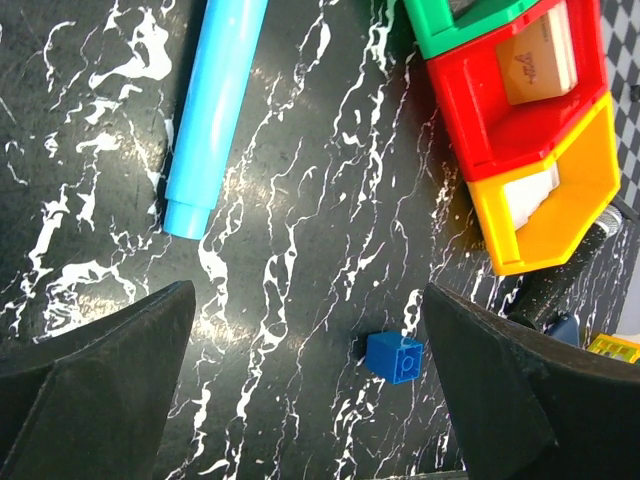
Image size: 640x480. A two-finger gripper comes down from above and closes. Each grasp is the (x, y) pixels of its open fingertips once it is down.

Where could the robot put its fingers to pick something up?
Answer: [[348, 375], [414, 324]]

